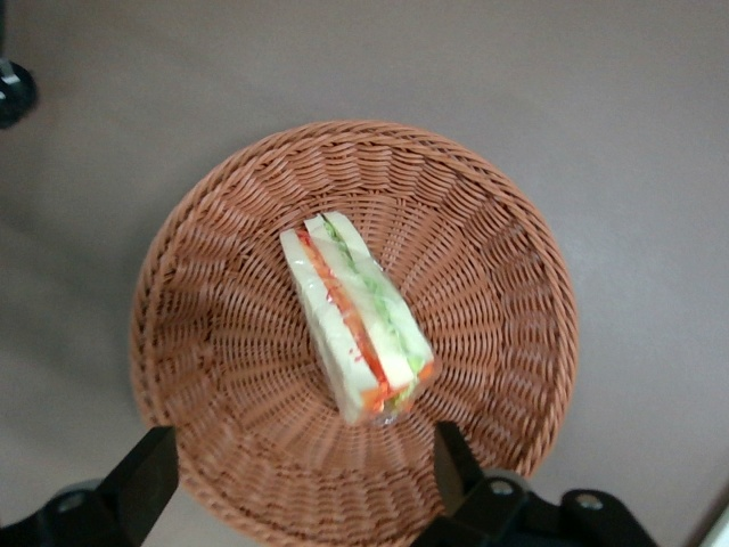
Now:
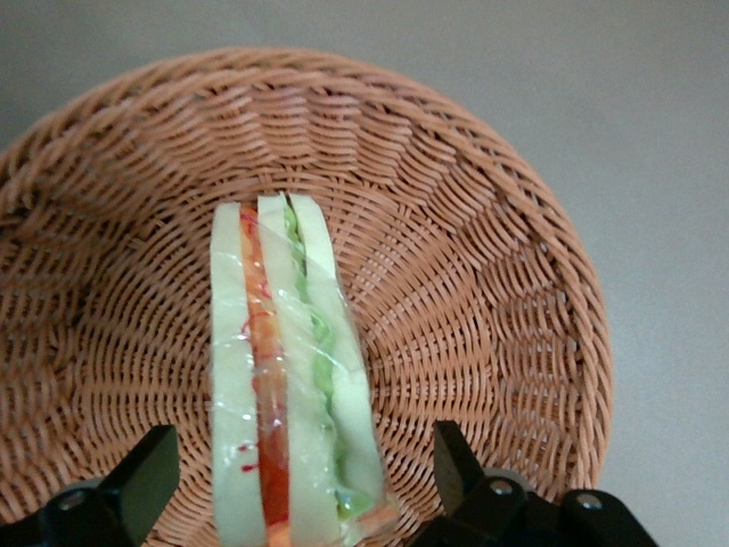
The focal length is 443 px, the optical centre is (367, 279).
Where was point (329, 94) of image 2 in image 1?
[335, 145]
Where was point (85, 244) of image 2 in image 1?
[204, 282]
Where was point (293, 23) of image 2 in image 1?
[292, 101]
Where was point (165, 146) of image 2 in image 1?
[241, 206]
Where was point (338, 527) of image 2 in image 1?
[416, 385]
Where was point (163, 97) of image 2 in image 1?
[238, 178]
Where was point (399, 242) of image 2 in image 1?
[403, 223]
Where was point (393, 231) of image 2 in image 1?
[398, 218]
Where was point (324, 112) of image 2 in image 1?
[333, 156]
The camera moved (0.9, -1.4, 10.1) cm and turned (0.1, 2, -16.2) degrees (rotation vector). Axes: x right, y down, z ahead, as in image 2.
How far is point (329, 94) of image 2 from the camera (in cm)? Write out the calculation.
Match in image 1: (335, 145)
Lens distortion: small
Corrected for the turn = (335, 145) rotated by (-0.1, -2, 16.2) degrees = (358, 140)
Parallax in y = 140 - 94 = 46 px
Pixels from centre = 140 - 279 = -139 px
Depth = (focal length × move down - pixels from centre × move ahead) / parallax = (443 × (-1.4) - (-139) × 10.1) / 46 = (-620.2 - (-1403.9)) / 46 = 783.7 / 46 = 17.0 cm
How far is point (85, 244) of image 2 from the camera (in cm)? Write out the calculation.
Match in image 1: (204, 282)
Lens distortion: small
Corrected for the turn = (204, 282) rotated by (-0.1, -2, 16.2) degrees = (192, 234)
Parallax in x = 192 - 85 = 107 px
Pixels from centre = 192 - 367 = -175 px
Depth = (focal length × move right - pixels from centre × move ahead) / parallax = (443 × 0.9 - (-175) × 10.1) / 107 = (398.7 - (-1767.5)) / 107 = 2166.2 / 107 = 20.2 cm
